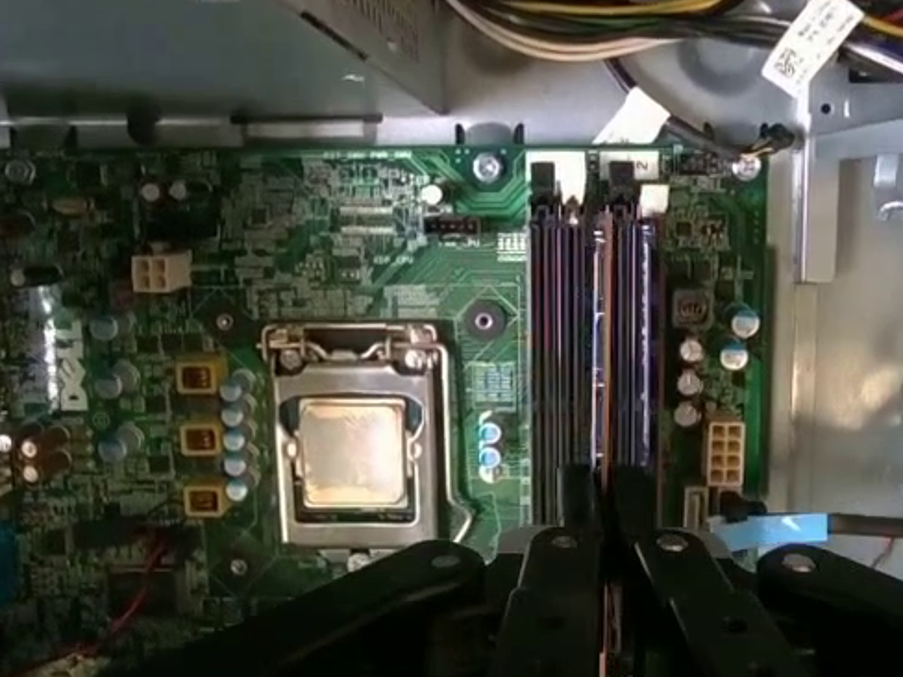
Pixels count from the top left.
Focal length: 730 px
<question>Kindly provide the distance between the processor socket at pixel (x=352, y=468) and the motherboard at pixel (x=247, y=372). A rough figure will do. Reply in plain English.</question>
<answer>They're about 0.04 m apart.</answer>
<question>Is the processor socket at pixel (x=352, y=468)'s width under 0.052 m?</question>
<answer>yes</answer>
